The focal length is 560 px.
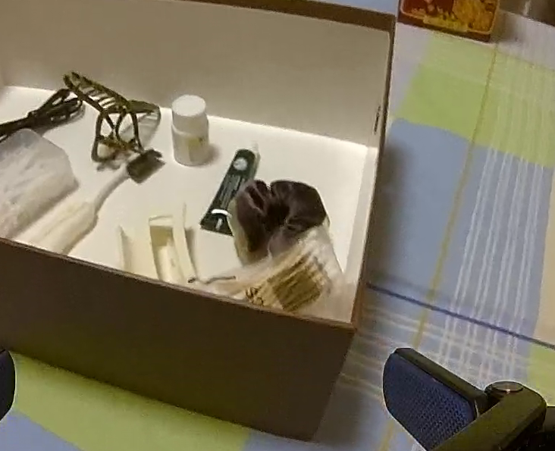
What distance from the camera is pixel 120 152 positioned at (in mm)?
405

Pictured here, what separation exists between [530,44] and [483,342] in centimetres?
39.5

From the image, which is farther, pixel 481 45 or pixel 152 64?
pixel 481 45

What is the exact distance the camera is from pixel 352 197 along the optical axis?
1.285ft

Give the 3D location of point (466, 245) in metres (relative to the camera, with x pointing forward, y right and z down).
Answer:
(0.371, 0.130, 0.014)

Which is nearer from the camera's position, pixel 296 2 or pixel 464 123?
pixel 296 2

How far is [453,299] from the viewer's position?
1.123 feet

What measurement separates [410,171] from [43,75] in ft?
1.02

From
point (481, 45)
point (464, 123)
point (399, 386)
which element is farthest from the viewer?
point (481, 45)

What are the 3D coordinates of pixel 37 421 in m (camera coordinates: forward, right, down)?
(0.266, -0.124, 0.105)

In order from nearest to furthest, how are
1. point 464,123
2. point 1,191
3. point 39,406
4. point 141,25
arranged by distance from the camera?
1. point 39,406
2. point 1,191
3. point 141,25
4. point 464,123

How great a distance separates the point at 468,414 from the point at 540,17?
1.52 meters

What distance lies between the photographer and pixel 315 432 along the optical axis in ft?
0.92

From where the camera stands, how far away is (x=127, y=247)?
0.32m

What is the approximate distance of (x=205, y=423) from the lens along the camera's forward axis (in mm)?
278

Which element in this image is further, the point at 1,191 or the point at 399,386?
the point at 1,191

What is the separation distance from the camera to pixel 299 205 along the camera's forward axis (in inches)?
13.37

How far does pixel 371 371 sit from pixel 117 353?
140 millimetres

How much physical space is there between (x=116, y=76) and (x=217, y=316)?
287 mm

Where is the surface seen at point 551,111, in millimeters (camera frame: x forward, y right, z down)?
(484, 263, -105)

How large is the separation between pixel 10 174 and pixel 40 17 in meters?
0.14

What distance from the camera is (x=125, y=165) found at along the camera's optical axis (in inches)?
15.41

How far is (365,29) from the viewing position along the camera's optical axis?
0.35 m
